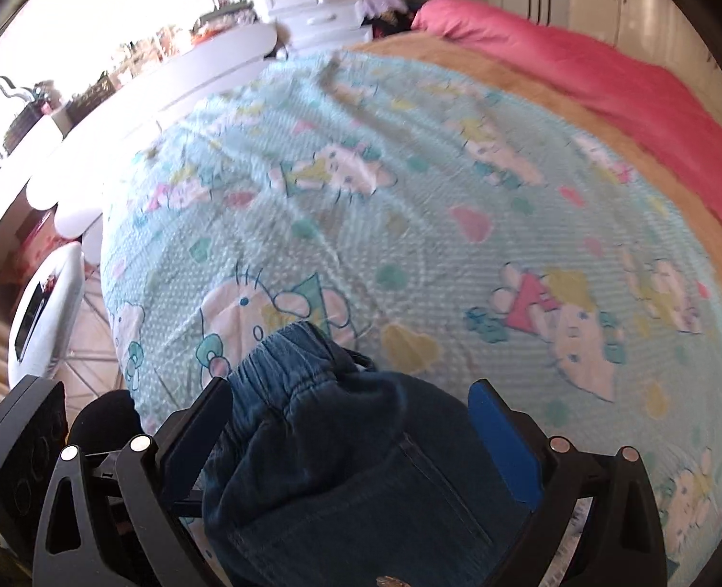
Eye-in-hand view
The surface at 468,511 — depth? 0.11 meters.
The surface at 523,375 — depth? 0.16 meters.
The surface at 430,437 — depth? 0.12 meters.
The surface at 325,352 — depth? 0.12 meters.
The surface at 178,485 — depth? 0.06 meters.
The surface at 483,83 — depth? 0.35 meters.
